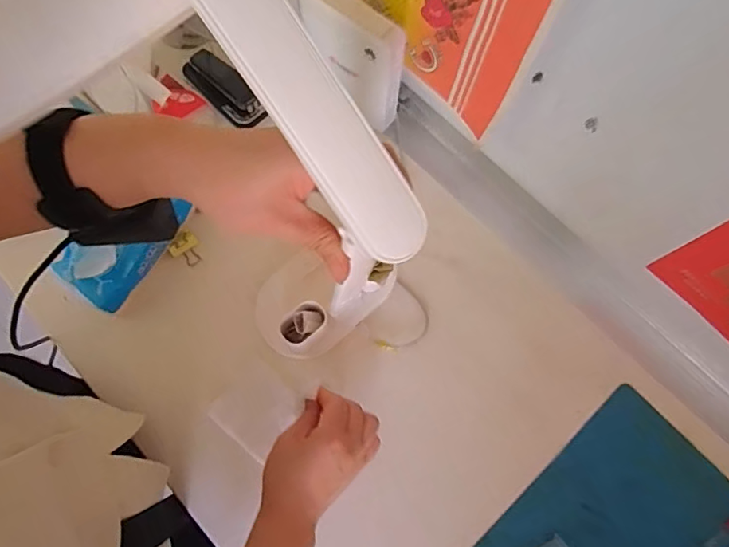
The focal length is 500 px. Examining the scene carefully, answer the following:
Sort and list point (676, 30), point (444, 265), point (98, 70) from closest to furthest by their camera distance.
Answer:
point (98, 70)
point (676, 30)
point (444, 265)

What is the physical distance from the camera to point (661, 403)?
55.3cm

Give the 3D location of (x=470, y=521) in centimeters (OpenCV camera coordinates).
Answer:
(10.6, 24.8, 50.4)

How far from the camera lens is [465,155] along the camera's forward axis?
0.645m

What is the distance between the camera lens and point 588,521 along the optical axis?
51.3 cm

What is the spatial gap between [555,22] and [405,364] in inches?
13.64

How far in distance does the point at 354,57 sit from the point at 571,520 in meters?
0.523

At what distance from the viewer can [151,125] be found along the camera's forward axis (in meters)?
0.292

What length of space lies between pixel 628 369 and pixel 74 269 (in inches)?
23.68

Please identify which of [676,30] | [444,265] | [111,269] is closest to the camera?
[676,30]

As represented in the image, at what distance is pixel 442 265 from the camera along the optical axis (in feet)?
1.900

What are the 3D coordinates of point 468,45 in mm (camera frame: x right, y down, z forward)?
(98, -215, 474)

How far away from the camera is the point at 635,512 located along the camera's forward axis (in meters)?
0.519

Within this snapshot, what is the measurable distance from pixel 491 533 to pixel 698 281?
1.040 feet

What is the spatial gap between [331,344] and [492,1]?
14.02 inches

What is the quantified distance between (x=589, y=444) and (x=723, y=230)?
0.844 ft

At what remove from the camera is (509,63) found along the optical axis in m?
0.455

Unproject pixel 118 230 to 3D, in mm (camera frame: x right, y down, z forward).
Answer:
(-170, -29, 344)

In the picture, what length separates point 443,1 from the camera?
0.462 metres

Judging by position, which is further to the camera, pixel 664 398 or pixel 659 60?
pixel 664 398

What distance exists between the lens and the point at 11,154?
29.8 centimetres

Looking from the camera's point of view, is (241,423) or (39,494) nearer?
(39,494)
